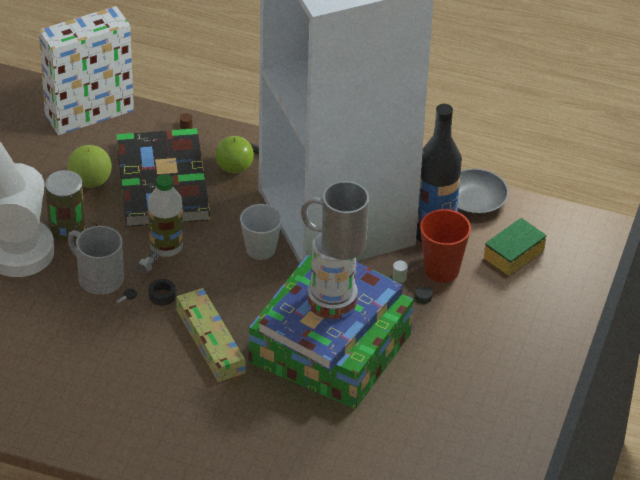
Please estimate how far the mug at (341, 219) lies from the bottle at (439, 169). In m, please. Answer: 0.38
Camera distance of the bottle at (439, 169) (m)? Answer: 4.23
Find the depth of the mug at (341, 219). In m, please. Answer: 3.90
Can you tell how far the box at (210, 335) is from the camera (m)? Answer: 4.14
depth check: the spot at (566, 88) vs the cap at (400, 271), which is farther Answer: spot at (566, 88)
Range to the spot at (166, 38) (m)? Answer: 5.75
